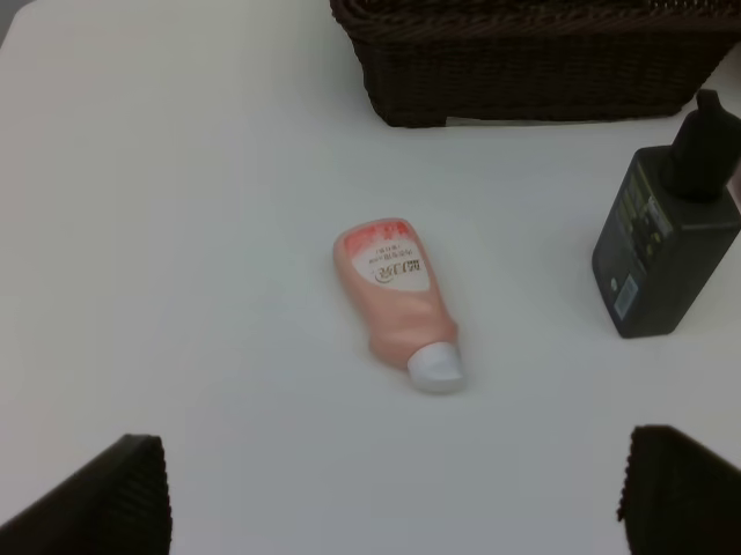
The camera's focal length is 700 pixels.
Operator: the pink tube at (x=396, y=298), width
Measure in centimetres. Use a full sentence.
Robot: To fit around the pink tube at (x=396, y=298), the fingers should spread 4.8 centimetres.
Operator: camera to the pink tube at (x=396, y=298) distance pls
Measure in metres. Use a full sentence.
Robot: Along the camera's viewing axis, the pink tube at (x=396, y=298) is 0.400 metres out.
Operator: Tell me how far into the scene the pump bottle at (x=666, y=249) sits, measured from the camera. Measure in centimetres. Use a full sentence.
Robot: In this image, the depth of the pump bottle at (x=666, y=249) is roughly 35.3 centimetres.
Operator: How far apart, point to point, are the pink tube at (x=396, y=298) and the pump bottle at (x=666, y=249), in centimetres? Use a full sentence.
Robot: As the crow flies, the pink tube at (x=396, y=298) to the pump bottle at (x=666, y=249) is 14.4 centimetres.
